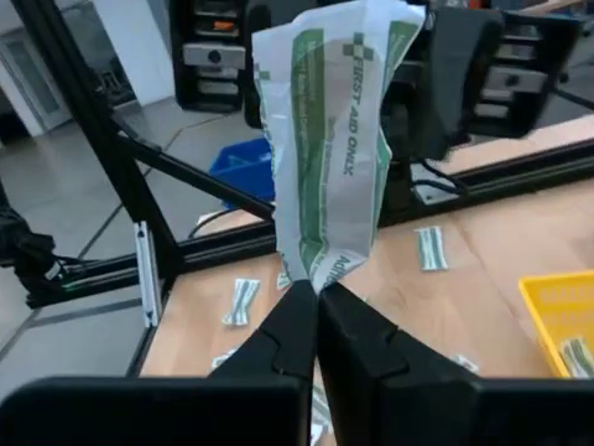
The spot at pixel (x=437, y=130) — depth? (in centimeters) around 13.5 cm
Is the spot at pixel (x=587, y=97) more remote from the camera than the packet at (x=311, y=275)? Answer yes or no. yes
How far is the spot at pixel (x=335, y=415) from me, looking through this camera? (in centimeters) around 8.3 cm
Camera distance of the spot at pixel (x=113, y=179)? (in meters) around 0.548 m
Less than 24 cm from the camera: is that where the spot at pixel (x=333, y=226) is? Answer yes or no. yes
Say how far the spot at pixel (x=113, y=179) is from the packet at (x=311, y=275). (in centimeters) around 52.2 cm
